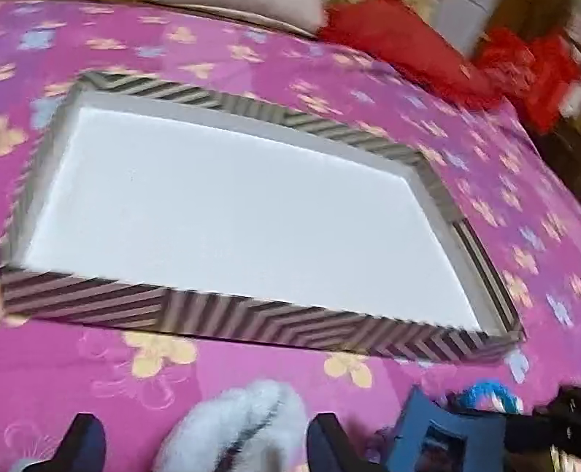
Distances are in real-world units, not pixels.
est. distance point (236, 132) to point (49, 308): 24.8 centimetres
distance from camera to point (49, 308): 18.6 centimetres
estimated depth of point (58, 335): 19.2 centimetres
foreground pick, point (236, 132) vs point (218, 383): point (218, 383)
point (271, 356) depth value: 23.4 centimetres
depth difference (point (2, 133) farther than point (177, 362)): 6.9 centimetres
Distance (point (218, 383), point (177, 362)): 2.3 centimetres
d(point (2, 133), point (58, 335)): 18.4 centimetres
